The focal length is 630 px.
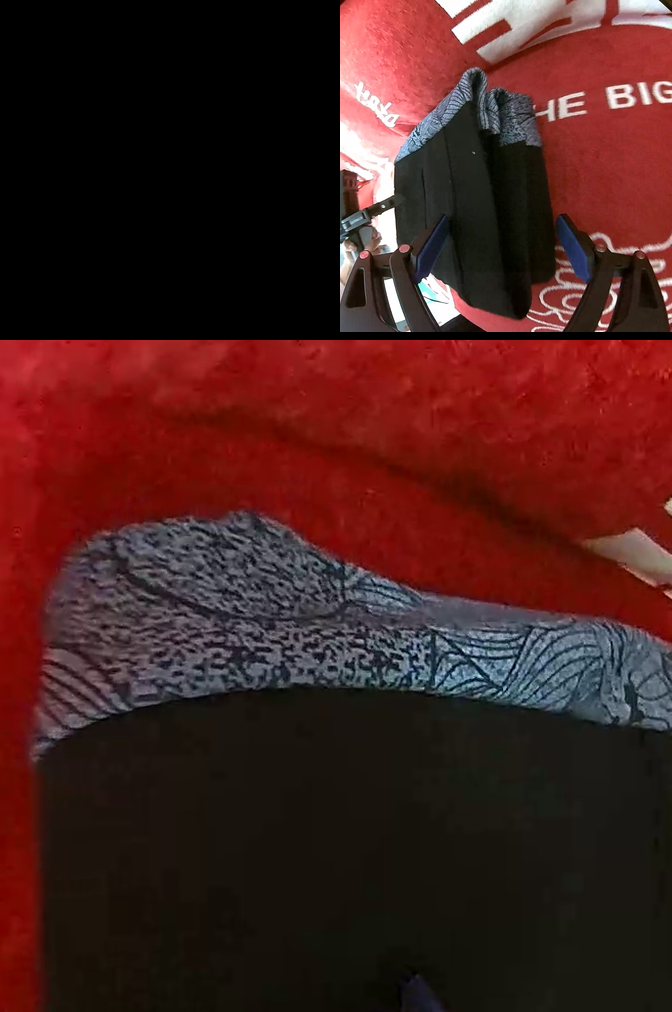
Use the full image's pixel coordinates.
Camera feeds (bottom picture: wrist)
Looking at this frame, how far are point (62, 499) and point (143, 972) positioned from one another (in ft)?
0.49

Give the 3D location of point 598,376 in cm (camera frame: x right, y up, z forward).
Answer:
(8.9, 9.8, 17.9)

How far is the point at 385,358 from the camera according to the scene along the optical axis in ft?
0.54

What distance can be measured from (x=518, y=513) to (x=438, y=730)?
0.574 feet

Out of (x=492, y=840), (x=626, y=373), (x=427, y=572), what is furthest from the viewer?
(x=427, y=572)

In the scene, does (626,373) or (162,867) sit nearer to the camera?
(162,867)

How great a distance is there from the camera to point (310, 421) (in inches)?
7.78

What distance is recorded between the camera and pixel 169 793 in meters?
0.10

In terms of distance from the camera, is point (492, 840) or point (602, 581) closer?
point (492, 840)

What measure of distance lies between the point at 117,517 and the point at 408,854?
13.9 cm

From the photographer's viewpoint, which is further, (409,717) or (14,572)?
(14,572)

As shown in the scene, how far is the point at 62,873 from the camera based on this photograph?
3.90 inches

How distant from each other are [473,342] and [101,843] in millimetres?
160

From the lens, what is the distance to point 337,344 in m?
0.16

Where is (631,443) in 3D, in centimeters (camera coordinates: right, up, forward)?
(11.3, 8.9, 20.9)

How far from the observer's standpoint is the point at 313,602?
11.7 cm

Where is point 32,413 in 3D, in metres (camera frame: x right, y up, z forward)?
(-0.090, 0.089, 0.176)

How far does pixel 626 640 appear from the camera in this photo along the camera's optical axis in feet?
0.59

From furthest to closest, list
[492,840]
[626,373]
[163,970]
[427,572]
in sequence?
1. [427,572]
2. [626,373]
3. [492,840]
4. [163,970]

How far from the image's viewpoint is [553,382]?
17.7cm

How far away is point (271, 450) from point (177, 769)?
159mm

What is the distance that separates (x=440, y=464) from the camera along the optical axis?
0.23 meters
